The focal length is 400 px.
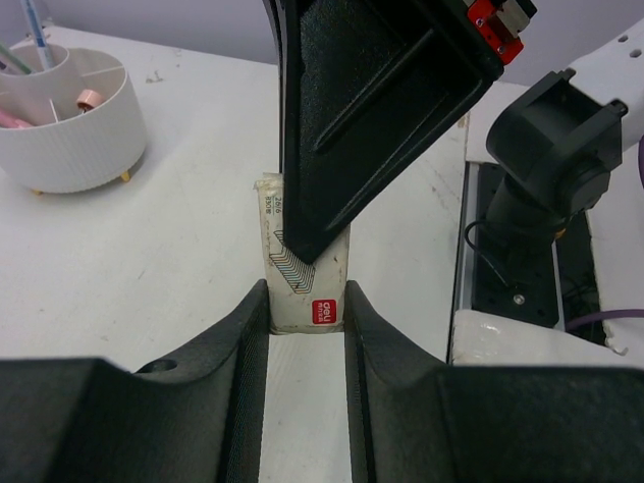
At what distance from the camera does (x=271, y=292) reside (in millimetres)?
137

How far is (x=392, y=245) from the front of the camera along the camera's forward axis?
386 mm

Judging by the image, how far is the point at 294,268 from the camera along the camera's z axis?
0.136 metres

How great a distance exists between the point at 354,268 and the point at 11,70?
358mm

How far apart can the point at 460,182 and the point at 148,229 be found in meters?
0.336

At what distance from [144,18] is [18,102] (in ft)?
1.263

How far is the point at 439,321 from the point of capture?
0.334 meters

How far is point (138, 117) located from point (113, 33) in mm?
400

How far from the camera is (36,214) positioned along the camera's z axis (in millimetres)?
399

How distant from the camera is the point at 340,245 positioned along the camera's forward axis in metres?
0.138

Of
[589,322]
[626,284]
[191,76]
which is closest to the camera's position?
[589,322]

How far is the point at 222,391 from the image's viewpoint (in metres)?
0.076

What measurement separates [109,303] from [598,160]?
390 mm

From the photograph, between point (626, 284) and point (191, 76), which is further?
point (191, 76)

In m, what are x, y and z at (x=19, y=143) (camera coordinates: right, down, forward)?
(-0.261, -0.085, 0.344)

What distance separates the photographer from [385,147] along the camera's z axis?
125 millimetres

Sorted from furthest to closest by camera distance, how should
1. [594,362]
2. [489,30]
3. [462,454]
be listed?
[594,362], [489,30], [462,454]

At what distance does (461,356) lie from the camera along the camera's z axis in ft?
1.017

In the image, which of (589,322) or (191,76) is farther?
(191,76)

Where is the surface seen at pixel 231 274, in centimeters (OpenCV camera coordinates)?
(-8.1, 3.0, 35.9)

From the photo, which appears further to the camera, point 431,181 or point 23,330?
point 431,181

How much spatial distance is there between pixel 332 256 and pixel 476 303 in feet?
0.805

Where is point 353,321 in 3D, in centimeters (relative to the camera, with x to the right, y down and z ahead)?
(0.9, 2.3, 11.7)
